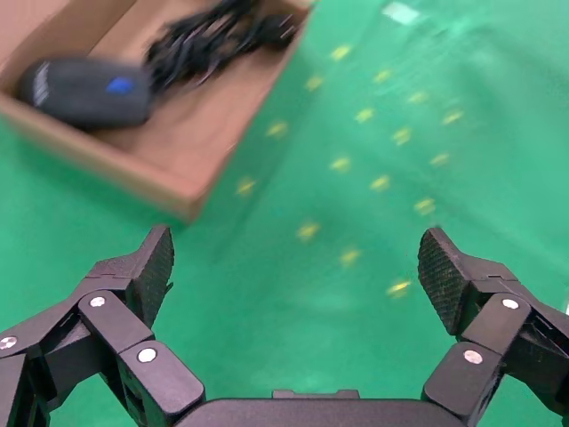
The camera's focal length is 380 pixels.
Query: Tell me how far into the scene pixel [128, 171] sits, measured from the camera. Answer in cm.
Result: 26.4 centimeters
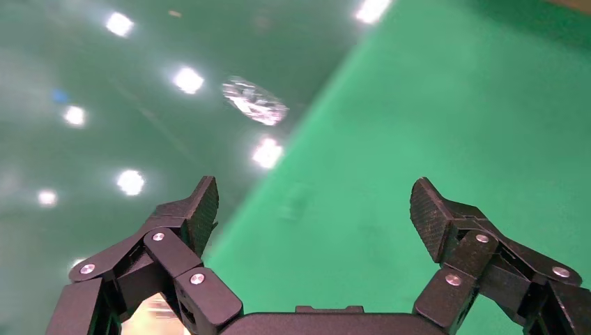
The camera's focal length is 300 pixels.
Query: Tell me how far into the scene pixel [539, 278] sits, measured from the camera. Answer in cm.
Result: 9.1 centimeters
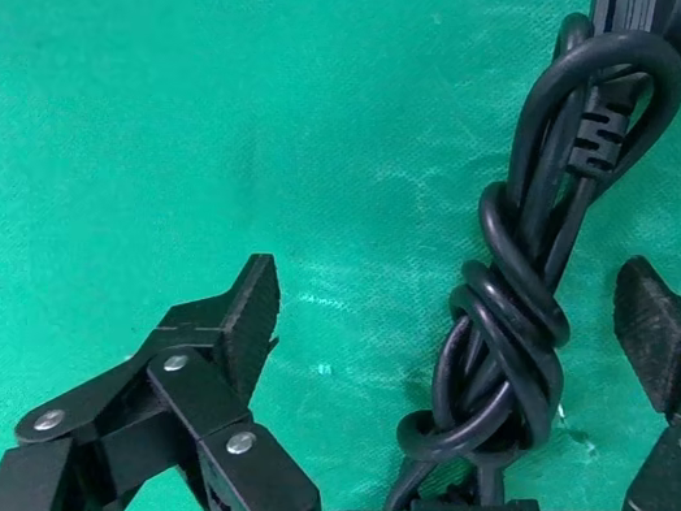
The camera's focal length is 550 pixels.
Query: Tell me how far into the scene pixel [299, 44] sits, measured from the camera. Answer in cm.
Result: 15.8 centimeters
